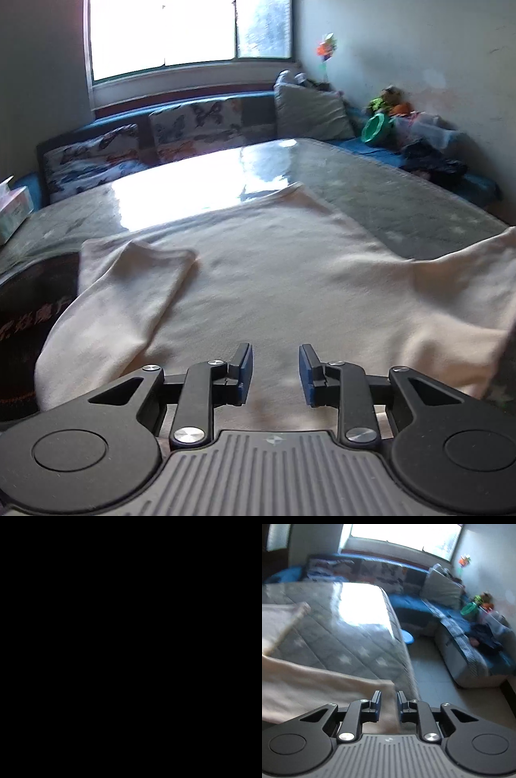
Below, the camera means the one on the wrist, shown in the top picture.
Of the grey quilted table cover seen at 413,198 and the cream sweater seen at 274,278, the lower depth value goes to the cream sweater.
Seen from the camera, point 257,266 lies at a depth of 26 cm.
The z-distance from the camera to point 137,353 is 18 cm.
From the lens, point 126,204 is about 42 cm away.
